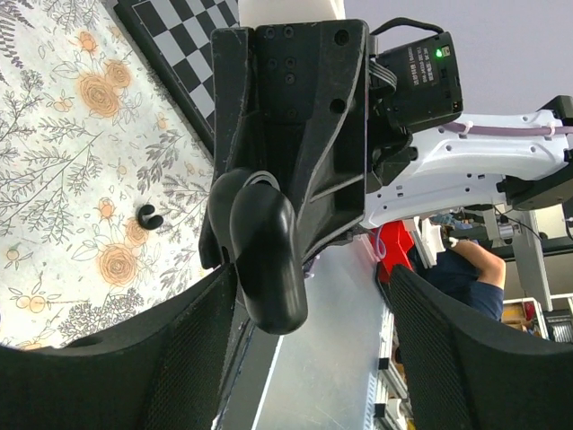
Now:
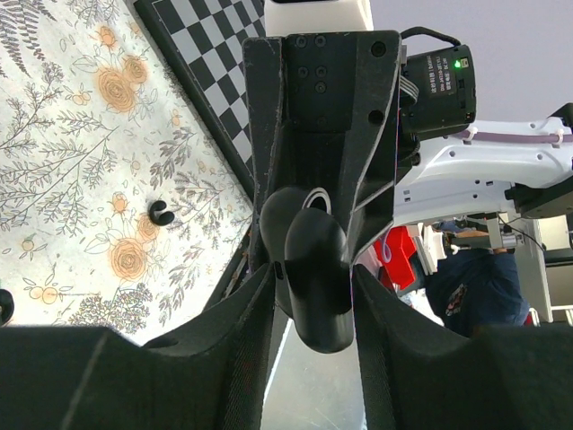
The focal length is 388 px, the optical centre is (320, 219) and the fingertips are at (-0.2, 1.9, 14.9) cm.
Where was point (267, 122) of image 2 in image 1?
[231, 112]
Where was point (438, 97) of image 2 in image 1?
[421, 89]
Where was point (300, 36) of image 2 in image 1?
[269, 27]
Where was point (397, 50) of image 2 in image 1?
[360, 38]
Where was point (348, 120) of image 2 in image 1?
[310, 110]
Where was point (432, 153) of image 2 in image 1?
[429, 148]
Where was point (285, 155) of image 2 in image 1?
[249, 145]
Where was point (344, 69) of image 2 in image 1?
[311, 59]
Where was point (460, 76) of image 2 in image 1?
[442, 66]
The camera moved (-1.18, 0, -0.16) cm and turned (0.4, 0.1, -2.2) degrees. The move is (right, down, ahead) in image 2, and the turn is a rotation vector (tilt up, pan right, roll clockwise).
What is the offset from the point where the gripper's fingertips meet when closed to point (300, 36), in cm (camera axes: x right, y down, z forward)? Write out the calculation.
In image 1: (269, 27)
Lens distortion: small
Without the rotation = (269, 27) rotated by (-0.4, -0.1, 2.2) degrees = (276, 28)
Parallax in x = 276 - 300 = -24 px
Pixels from centre = 276 - 320 = -44 px
Depth = (focal length * move right - pixels from centre * move ahead) / parallax = (388 * (-1.18) - (-44) * (-0.16)) / (-24) = (-457.84 - 7.04) / (-24) = -464.88 / (-24) = 19.4 cm
Right of the camera = (x - centre x) * depth / focal length = (300 - 320) * 19.4 / 388 = -1.0 cm
Down from the camera = (y - centre y) * depth / focal length = (36 - 219) * 19.4 / 388 = -9.2 cm
Offset = (right, down, depth) - fingertips = (-1.0, -9.2, 19.4) - (-0.2, 1.9, 14.9) = (-0.8, -11.1, 4.5) cm
If I closed now, would that point be between the fingertips? no
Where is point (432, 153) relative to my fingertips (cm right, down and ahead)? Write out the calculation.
In image 1: (429, 148)
Lens distortion: small
Without the rotation = (429, 148) rotated by (-0.4, -0.1, 2.2) degrees = (431, 155)
Parallax in y = 155 - 153 = 2 px, too small to triangulate
Depth by eye: about 35.2 cm
Right of the camera = (x - centre x) * depth / focal length = (432 - 320) * 35.2 / 388 = 10.2 cm
Down from the camera = (y - centre y) * depth / focal length = (153 - 219) * 35.2 / 388 = -6.0 cm
Offset = (right, down, depth) - fingertips = (10.2, -6.0, 35.2) - (-0.2, 1.9, 14.9) = (10.4, -7.9, 20.3) cm
If I closed now, would that point be between the fingertips? no
